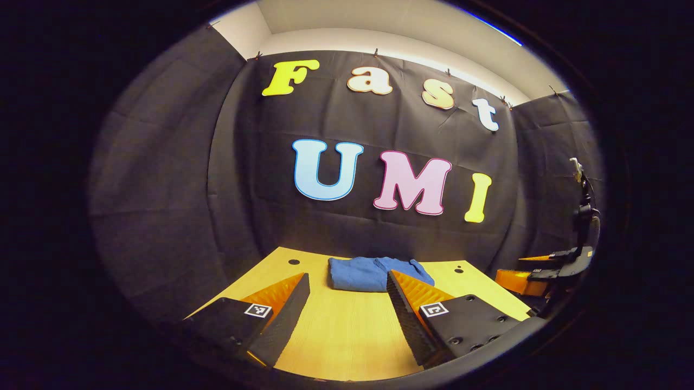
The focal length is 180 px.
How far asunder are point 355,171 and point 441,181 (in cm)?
42.3

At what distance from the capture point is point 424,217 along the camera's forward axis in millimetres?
792

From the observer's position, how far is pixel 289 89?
0.722m

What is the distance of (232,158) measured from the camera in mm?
770

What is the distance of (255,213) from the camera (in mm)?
873

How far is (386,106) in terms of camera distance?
72.0cm

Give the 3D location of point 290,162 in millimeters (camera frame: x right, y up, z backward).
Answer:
(-272, 208, -792)

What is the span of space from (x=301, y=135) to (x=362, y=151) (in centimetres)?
31.2

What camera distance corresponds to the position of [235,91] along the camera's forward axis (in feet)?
2.216

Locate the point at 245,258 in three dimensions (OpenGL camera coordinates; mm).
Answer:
(-621, -412, -884)

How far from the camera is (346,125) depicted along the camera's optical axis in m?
0.748

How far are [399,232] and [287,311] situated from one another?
800 millimetres

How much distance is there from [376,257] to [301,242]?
16.13 inches

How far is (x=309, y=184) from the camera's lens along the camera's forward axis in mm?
801

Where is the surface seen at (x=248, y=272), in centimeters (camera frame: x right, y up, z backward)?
(-40.8, -34.5, -58.0)

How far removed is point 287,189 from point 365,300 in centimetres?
66.5

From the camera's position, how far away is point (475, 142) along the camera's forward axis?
0.706 metres

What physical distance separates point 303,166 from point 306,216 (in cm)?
27.9
